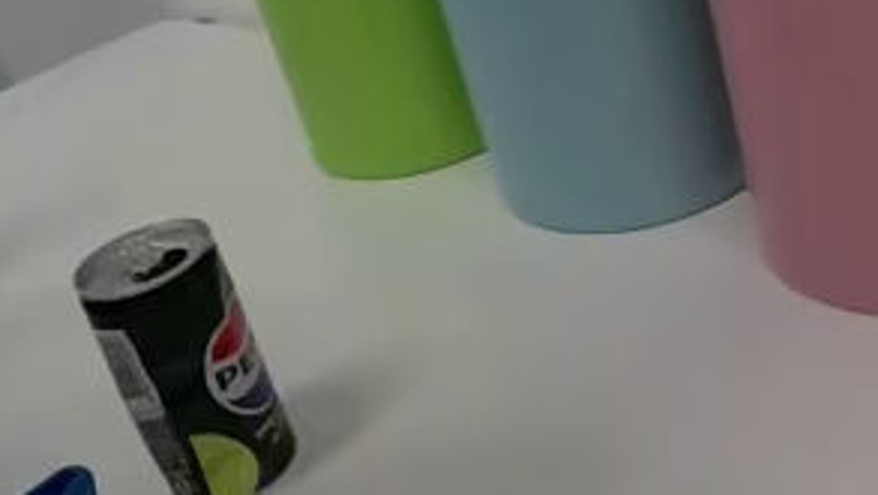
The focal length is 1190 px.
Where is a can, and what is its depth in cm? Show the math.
Location: (187, 367)
Edge pixels: (122, 396), (254, 339)
Apparent size = √((254 − 122)² + (396 − 339)²) = 144 px
Real size ≈ 5.2 cm
Distance = focal length × real size ÷ apparent size = 1190 × 5.2 ÷ 144 = 43.0 cm
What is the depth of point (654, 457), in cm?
42.4
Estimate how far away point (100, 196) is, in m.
0.781
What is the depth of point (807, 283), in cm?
48.2
